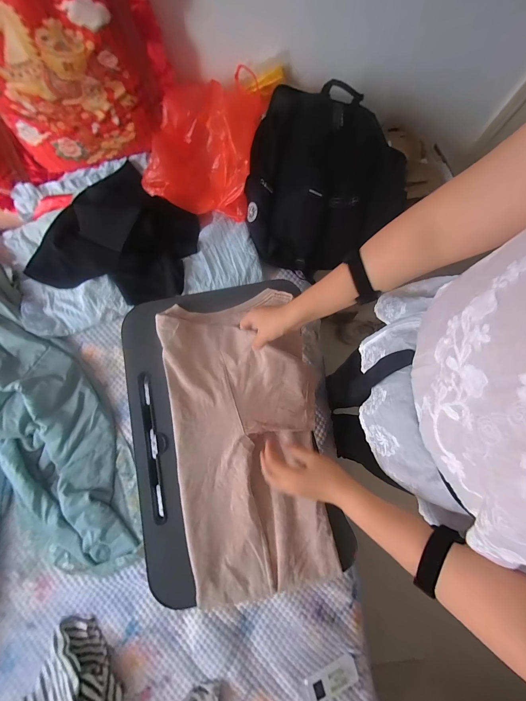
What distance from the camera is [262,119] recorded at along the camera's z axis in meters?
0.722

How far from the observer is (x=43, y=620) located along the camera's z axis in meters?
0.724

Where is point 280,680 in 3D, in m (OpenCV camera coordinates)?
(0.044, 0.848, 0.704)

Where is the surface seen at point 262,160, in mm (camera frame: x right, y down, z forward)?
(-1, -521, 751)

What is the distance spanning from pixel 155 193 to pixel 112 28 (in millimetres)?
314

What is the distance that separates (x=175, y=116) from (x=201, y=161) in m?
0.120

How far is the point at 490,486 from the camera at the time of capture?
0.688 ft

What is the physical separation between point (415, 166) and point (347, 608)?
1352 millimetres

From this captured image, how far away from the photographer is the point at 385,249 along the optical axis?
0.343 meters

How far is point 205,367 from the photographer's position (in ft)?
1.851

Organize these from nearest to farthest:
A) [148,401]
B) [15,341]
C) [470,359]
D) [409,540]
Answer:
[470,359], [409,540], [148,401], [15,341]

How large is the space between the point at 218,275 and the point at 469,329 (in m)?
0.705

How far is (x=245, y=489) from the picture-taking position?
0.521m

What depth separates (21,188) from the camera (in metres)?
0.815

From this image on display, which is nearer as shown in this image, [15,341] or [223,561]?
[223,561]

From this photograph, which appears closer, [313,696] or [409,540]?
[409,540]

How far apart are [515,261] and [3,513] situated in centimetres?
114.7

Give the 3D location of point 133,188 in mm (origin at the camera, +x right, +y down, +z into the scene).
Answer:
(-363, -455, 770)

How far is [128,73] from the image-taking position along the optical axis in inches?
26.37

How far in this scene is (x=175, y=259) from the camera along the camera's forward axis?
0.799 m

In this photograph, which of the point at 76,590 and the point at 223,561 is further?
the point at 76,590

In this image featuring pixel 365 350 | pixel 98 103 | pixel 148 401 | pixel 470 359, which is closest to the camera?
pixel 470 359

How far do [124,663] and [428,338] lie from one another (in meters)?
1.052
